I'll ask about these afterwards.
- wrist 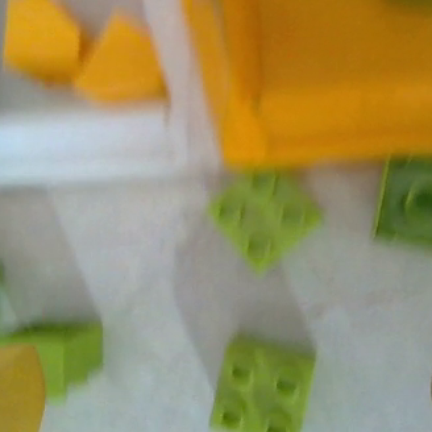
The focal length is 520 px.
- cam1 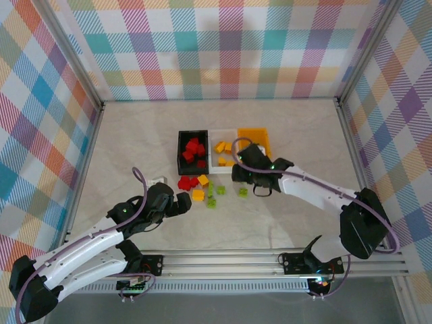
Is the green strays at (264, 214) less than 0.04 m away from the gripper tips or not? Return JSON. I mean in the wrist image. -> {"estimate": false}
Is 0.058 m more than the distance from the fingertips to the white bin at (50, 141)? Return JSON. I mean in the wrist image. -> {"estimate": false}
